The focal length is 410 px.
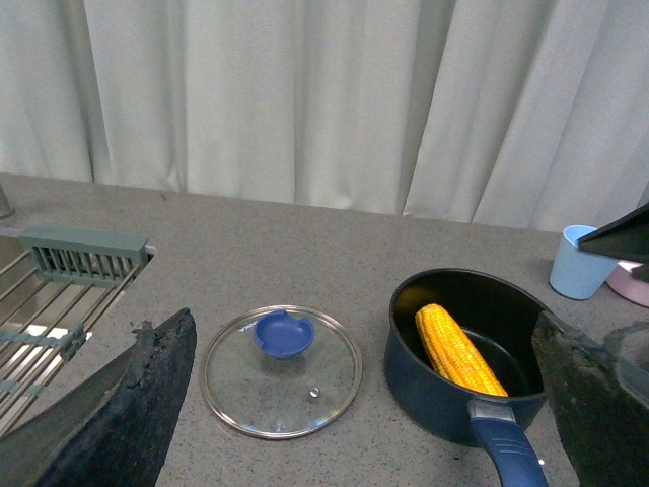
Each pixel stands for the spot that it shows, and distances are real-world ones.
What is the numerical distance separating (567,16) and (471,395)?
1.684 feet

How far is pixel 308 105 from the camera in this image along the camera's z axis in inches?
25.53

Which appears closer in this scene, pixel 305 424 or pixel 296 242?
pixel 305 424

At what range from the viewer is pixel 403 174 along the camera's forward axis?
690mm

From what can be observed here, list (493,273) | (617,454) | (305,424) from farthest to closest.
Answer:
(493,273), (305,424), (617,454)

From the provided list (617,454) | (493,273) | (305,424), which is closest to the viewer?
(617,454)

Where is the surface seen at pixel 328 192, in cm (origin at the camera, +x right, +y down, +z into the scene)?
(0.7, -10.4, 72.8)

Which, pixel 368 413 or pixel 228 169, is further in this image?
pixel 228 169

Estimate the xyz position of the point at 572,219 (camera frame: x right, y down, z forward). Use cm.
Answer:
(43.6, -5.4, 70.5)

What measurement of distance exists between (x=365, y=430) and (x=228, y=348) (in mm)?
172

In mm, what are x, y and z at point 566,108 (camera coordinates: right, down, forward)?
(356, -209, 589)

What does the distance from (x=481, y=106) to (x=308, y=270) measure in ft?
1.203

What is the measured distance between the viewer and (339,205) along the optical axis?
29.10 inches

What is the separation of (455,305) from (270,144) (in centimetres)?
40.4

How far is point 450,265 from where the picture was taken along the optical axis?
0.616 meters

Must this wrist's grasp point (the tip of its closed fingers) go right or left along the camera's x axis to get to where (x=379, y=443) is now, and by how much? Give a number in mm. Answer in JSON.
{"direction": "right", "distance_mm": 40}

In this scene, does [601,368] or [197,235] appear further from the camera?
[197,235]

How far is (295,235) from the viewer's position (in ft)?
2.144

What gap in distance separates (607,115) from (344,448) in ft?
2.004

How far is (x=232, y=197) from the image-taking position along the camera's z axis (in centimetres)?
74.9

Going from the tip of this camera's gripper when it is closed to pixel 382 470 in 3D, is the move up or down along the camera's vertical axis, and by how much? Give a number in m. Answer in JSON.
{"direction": "down", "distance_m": 0.170}

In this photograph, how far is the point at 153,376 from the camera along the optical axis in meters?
0.077

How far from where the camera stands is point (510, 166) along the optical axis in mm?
647

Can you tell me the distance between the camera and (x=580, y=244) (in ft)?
0.896

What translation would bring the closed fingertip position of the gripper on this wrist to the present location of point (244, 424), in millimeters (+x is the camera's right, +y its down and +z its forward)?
(-83, 142, 270)

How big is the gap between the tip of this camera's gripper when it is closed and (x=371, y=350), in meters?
0.374

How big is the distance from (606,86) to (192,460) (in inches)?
28.07
